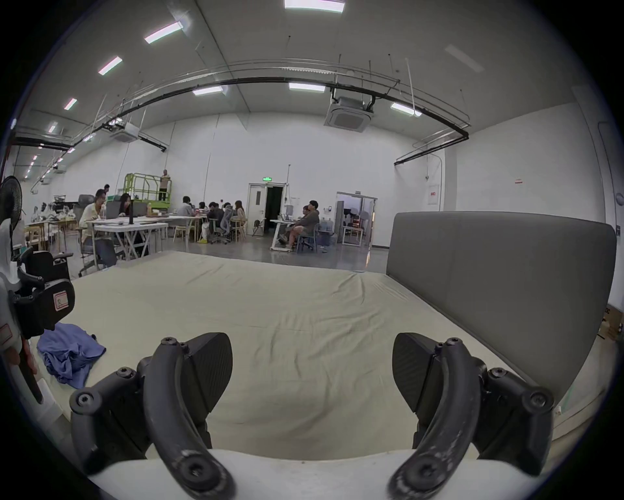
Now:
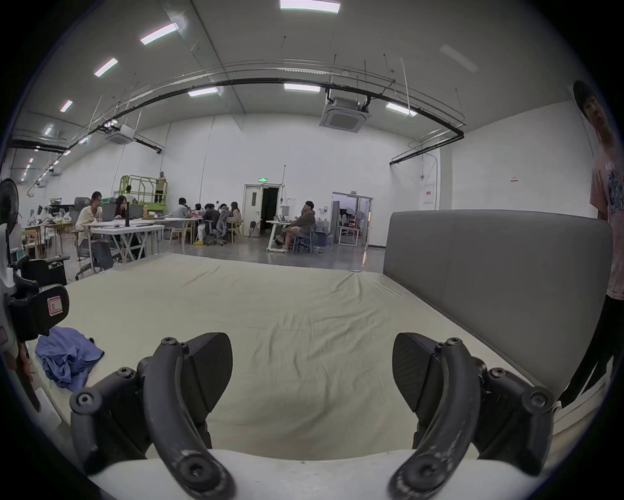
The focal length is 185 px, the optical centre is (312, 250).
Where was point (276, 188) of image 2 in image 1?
[280, 188]
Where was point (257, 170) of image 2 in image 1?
[261, 169]
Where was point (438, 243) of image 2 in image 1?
[442, 245]
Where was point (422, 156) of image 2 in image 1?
[426, 157]
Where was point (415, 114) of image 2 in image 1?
[420, 115]
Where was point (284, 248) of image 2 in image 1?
[288, 247]
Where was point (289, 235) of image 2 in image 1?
[293, 234]
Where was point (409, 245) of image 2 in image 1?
[412, 246]
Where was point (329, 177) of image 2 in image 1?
[333, 177]
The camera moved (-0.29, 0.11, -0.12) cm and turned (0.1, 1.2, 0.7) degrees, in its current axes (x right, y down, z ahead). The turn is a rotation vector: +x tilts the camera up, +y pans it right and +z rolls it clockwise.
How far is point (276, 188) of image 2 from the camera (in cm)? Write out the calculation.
In image 1: (280, 188)
Lens distortion: small
With the camera's turn undone = (280, 188) rotated by (-0.1, -1.2, -0.7) degrees = (275, 189)
Shift in x = 275 - 276 = -1 px, too small to triangulate
Estimated depth ≈ 687.9 cm
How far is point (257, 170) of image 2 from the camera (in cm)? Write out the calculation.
In image 1: (261, 169)
Lens distortion: too large to triangulate
Estimated depth ≈ 654.9 cm
